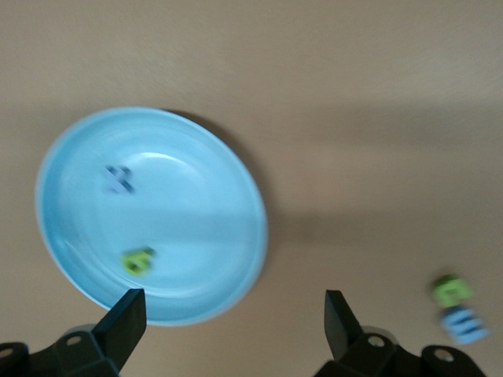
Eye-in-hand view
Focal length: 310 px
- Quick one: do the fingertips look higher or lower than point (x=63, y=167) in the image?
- In the image, the fingertips appear lower than point (x=63, y=167).
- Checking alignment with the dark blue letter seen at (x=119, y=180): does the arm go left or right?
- Hmm, left.
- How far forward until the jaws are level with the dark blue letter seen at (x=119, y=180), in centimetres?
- 10.7 cm forward.
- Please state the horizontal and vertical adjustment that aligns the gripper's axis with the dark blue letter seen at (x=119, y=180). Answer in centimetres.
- The in-plane displacement from the gripper axis to the dark blue letter seen at (x=119, y=180) amounts to 10.8 cm left and 6.3 cm up.
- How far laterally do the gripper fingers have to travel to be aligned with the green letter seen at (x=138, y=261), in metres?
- 0.099 m left to line up with the green letter seen at (x=138, y=261).
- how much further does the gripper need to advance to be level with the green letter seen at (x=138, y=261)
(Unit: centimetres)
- 12.3 cm.
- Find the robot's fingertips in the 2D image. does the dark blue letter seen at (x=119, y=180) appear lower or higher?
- In the 2D image, the dark blue letter seen at (x=119, y=180) appears higher than the robot's fingertips.
